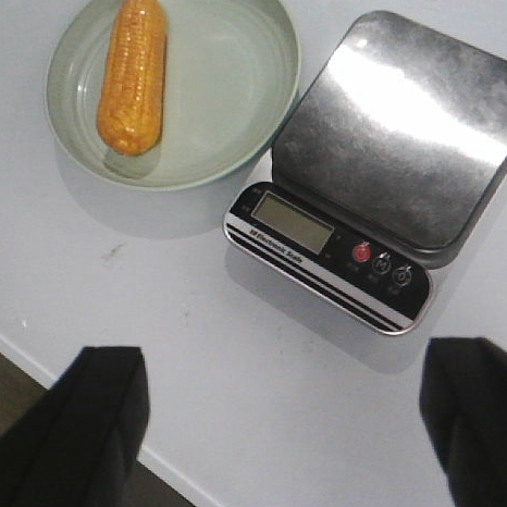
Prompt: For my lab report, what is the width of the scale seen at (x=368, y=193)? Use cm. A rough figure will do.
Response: 14 centimeters.

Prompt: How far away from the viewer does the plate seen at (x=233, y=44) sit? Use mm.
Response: 431 millimeters.

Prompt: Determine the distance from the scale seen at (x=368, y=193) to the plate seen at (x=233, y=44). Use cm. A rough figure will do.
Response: 18 centimeters.

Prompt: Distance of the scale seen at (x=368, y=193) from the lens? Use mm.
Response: 343 millimeters.

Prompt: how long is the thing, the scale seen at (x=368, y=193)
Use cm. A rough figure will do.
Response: 20 centimeters.

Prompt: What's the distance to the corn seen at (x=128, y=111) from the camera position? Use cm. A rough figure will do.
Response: 38 centimeters.

